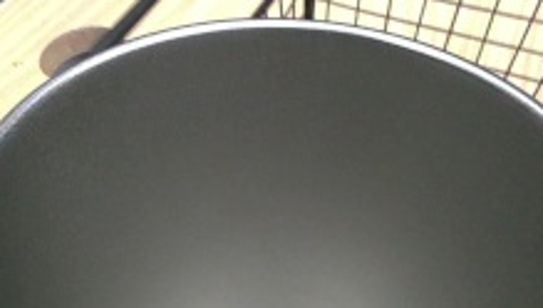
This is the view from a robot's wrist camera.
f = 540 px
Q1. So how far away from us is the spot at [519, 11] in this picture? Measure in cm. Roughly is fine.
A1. About 32 centimetres.

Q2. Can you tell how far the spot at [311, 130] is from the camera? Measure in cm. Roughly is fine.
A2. About 10 centimetres.

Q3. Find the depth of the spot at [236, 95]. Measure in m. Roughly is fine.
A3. About 0.10 metres.

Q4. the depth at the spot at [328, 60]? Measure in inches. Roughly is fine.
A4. About 4 inches.

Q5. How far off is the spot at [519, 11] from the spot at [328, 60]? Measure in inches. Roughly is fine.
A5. About 10 inches.

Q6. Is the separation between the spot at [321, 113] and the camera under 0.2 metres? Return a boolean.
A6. True

